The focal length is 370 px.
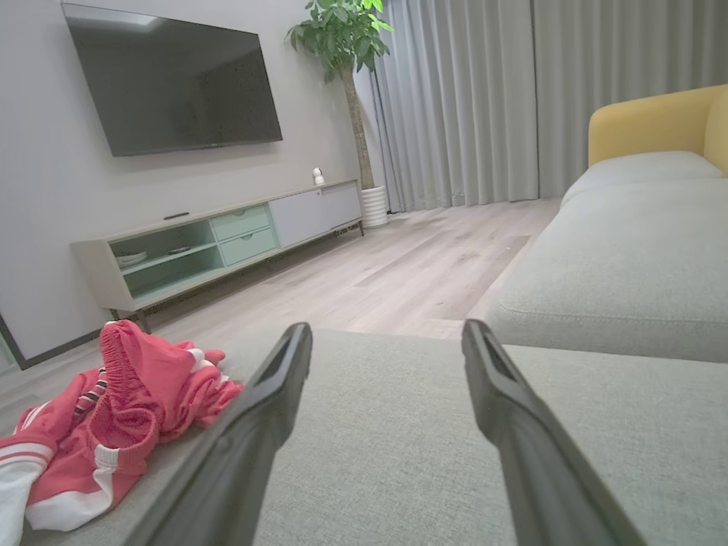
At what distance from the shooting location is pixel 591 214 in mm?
958

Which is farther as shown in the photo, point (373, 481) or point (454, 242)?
point (454, 242)

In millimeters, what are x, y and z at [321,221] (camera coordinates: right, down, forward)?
(-324, -393, 2957)

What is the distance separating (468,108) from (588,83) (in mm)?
1036

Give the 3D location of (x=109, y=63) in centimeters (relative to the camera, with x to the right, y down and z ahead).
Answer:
(-132.0, -108.8, 203.6)

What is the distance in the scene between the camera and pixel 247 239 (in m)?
2.405

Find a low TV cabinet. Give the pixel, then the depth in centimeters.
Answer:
[215,242], 223.3 centimeters

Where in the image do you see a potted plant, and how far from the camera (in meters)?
(343, 29), 3.193 meters

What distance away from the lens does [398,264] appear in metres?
2.270

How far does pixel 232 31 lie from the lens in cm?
266.9

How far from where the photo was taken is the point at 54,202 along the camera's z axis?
1.915 meters

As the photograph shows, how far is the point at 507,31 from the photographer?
3.292 meters

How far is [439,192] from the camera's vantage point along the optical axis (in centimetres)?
408.8

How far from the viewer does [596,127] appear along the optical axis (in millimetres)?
2444

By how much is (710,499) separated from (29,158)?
2515 mm

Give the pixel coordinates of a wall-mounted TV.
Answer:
(173, 79)

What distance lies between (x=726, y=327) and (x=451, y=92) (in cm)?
376.1

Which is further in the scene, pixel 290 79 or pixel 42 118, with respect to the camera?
pixel 290 79

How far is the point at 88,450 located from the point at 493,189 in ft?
12.780

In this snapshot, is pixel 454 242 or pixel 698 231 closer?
pixel 698 231
